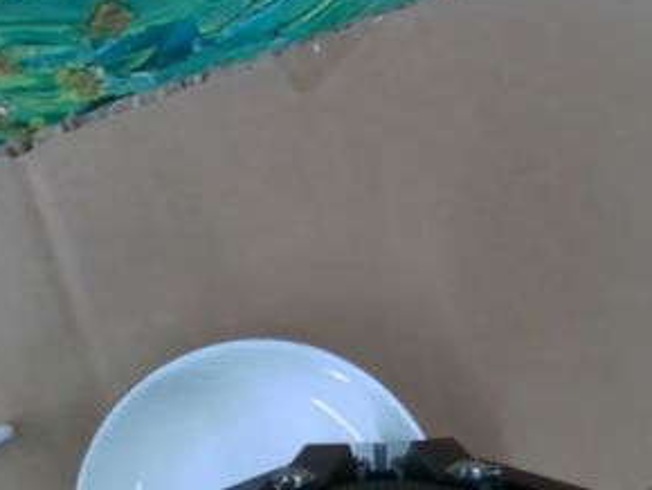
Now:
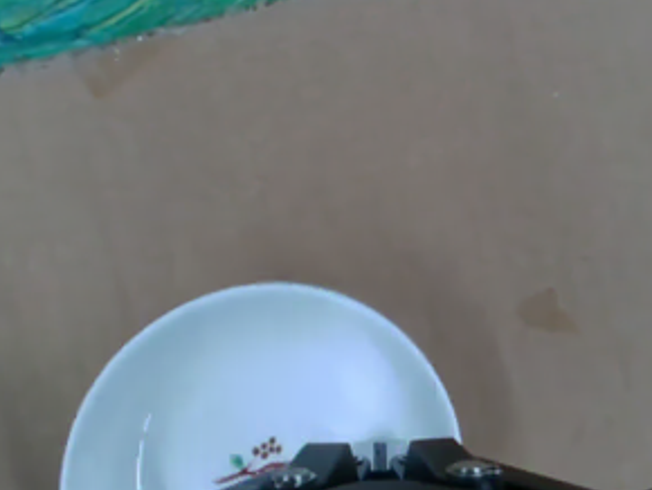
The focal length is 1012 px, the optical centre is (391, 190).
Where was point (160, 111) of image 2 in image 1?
[363, 100]
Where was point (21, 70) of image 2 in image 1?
[226, 73]
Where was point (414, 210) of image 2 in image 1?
[623, 177]
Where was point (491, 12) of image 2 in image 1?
out of view
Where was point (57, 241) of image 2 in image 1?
[274, 236]
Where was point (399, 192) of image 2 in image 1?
[606, 160]
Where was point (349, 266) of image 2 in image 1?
[562, 238]
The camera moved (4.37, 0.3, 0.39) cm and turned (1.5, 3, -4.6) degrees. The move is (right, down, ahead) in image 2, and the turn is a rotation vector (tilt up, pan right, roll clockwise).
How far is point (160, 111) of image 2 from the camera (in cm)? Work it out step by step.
In image 1: (363, 100)
Lens distortion: small
Without the rotation = (363, 100) rotated by (-1.5, -3, 4.6) degrees = (316, 122)
Parallax in x = 316 - 160 = 156 px
Pixels from centre = 316 - 391 = -75 px
Depth = (focal length * move right - pixels from centre * move ahead) / parallax = (1012 * 4.37 - (-75) * 0.39) / 156 = (4422.44 - (-29.25)) / 156 = 4451.69 / 156 = 28.5 cm
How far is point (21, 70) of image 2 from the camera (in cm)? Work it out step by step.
In image 1: (226, 73)
Lens distortion: small
Without the rotation = (226, 73) rotated by (-1.5, -3, 4.6) degrees = (181, 84)
Parallax in x = 181 - 21 = 160 px
Pixels from centre = 181 - 391 = -210 px
Depth = (focal length * move right - pixels from centre * move ahead) / parallax = (1012 * 4.37 - (-210) * 0.39) / 160 = (4422.44 - (-81.9)) / 160 = 4504.34 / 160 = 28.2 cm
